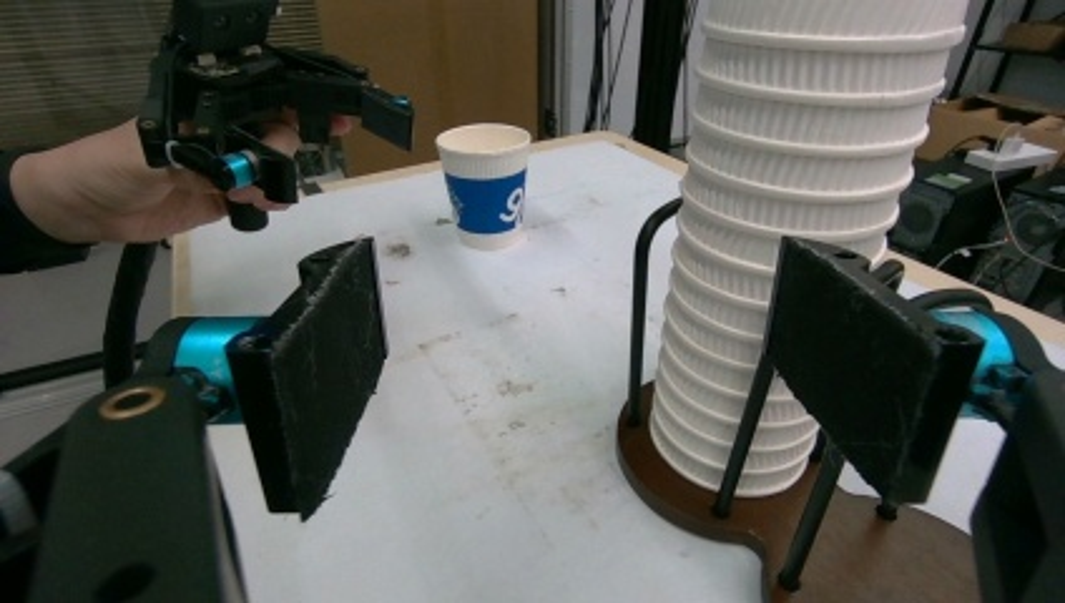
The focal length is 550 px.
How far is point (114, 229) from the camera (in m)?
0.32
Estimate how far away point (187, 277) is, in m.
0.46
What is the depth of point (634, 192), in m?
0.59
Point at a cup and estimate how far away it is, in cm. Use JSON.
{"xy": [470, 164], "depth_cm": 43.3}
